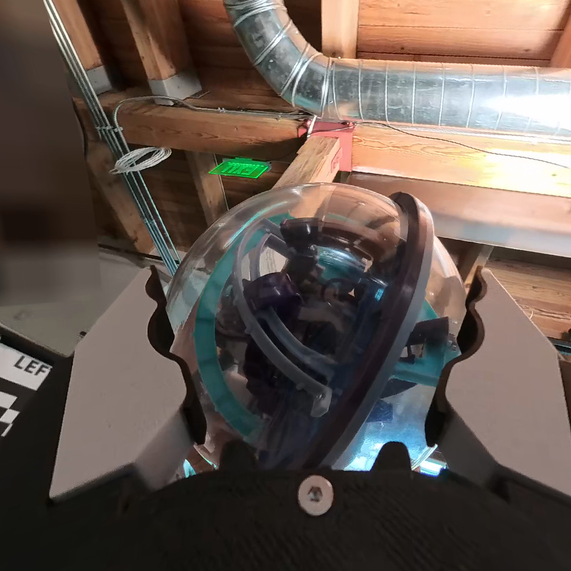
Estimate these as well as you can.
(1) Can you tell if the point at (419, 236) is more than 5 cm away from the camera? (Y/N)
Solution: Y
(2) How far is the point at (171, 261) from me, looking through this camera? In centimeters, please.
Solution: Estimated at 335.3 cm.
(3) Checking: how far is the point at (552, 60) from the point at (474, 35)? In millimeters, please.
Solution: About 455 mm apart.
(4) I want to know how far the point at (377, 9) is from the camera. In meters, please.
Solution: I'd say 1.749 m.
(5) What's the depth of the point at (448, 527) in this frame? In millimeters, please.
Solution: It's roughly 44 mm from the lens.
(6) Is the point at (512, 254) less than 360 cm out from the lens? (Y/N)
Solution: Y
